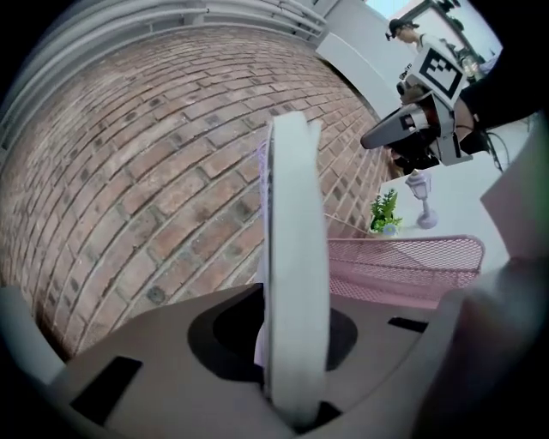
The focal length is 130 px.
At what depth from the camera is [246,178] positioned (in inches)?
11.60

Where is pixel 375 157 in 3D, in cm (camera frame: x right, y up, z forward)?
(66.4, 40.8, 66.4)

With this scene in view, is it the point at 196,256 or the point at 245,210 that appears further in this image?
the point at 245,210

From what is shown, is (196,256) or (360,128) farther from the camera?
(360,128)

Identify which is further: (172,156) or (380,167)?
(380,167)

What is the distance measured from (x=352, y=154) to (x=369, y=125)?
0.640 metres

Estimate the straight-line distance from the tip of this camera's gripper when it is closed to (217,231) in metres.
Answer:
0.192

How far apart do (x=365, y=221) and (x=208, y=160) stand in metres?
0.614

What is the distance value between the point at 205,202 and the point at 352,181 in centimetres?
54.1

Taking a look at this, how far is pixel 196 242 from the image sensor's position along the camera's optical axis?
0.235m

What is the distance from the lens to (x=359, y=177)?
0.520 metres

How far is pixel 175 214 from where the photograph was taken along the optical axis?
223 mm

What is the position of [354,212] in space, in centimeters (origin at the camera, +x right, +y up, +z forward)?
(32.2, 3.1, 46.2)

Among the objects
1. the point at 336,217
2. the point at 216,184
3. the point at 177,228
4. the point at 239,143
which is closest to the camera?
the point at 177,228

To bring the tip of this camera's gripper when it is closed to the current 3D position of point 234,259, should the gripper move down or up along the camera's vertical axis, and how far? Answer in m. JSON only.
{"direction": "down", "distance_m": 0.030}

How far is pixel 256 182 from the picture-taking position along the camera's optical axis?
304 millimetres

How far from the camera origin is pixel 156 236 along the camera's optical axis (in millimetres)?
202

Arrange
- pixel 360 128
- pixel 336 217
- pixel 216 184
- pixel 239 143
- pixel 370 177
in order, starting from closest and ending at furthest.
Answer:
pixel 216 184
pixel 239 143
pixel 336 217
pixel 370 177
pixel 360 128

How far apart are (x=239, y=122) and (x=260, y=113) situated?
0.086m

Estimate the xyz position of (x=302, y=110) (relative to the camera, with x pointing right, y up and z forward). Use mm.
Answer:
(118, 443, 423)

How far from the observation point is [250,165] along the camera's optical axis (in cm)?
30.2

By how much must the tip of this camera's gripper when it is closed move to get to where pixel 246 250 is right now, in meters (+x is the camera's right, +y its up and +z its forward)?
(-0.065, -0.014, 0.166)

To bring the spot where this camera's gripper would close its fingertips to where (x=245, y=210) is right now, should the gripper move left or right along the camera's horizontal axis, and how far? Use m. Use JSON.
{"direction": "left", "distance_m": 0.069}

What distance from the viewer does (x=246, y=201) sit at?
11.37 inches

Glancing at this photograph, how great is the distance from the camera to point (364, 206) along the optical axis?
50.1 centimetres

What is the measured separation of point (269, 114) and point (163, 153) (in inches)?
13.06

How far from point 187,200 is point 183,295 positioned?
19.5 cm
